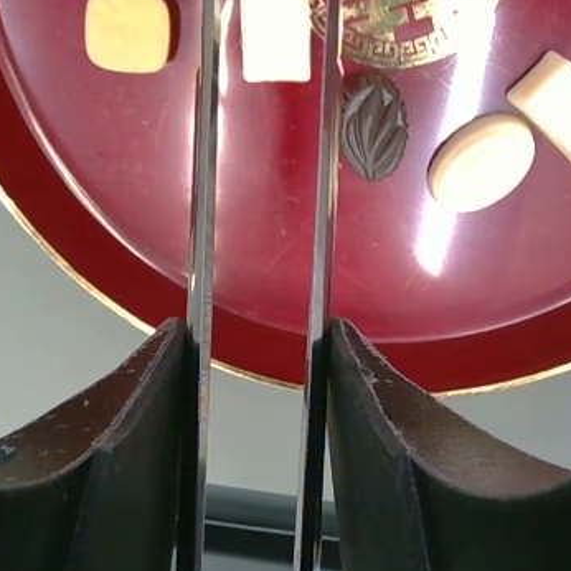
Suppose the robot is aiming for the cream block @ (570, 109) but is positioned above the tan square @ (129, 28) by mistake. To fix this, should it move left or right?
right
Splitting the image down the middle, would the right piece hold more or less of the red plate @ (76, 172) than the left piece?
less
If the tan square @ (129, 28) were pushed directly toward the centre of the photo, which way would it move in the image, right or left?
right
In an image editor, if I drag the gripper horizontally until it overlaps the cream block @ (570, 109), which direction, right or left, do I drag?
right
